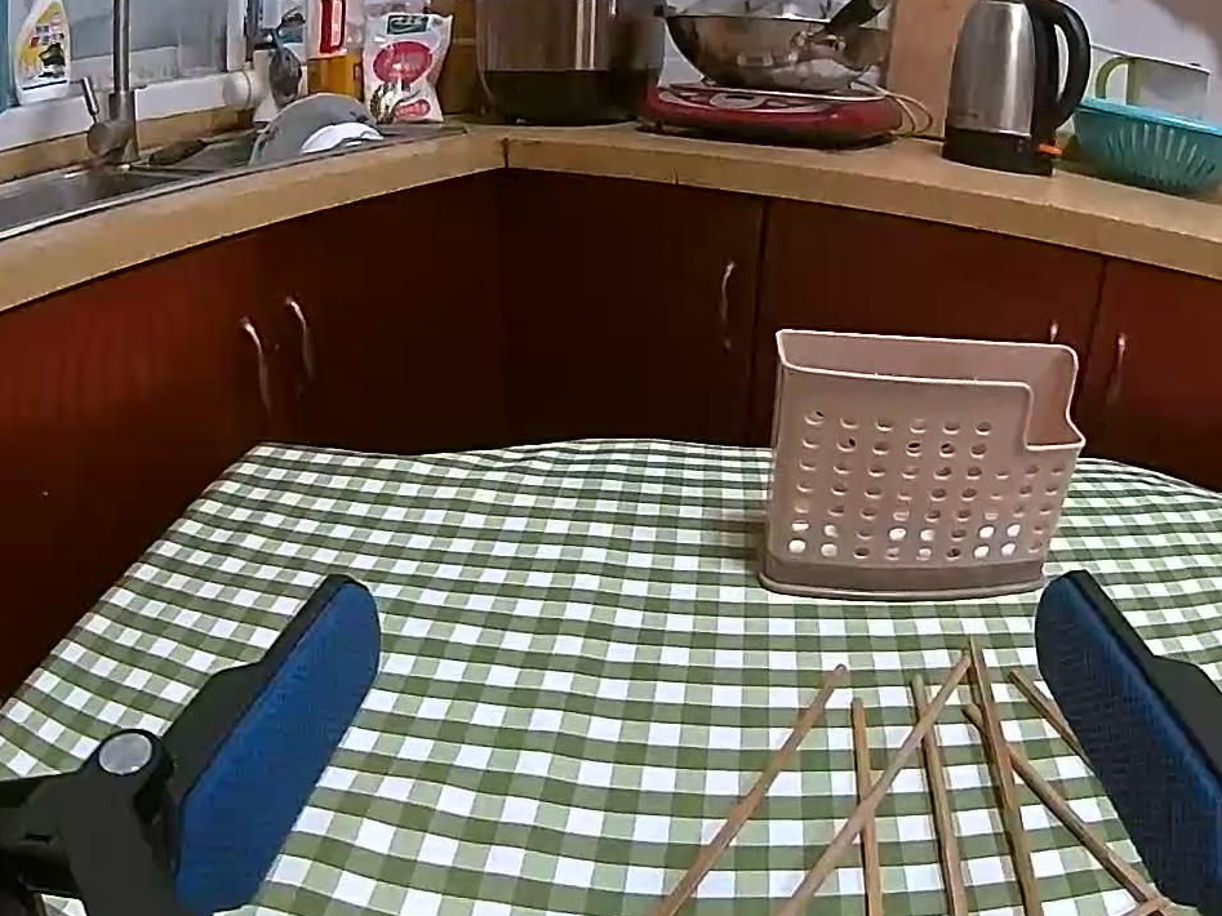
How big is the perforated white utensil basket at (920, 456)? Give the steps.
Real size ~ 15.5 cm
Edges: (917, 595), (931, 339)
Apparent size = sqrt((931 - 917)**2 + (595 - 339)**2) = 256 px
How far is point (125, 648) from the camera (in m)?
0.34
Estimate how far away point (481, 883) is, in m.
0.26
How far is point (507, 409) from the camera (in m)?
1.08
